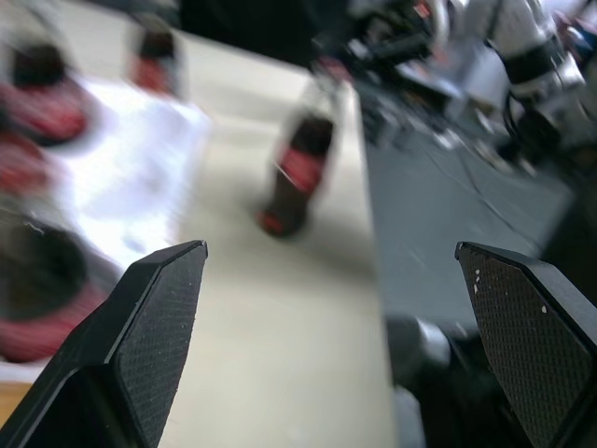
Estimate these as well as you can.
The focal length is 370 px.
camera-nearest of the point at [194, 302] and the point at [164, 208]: the point at [194, 302]
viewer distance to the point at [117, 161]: 28.6 cm
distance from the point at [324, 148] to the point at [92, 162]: 18.5 cm
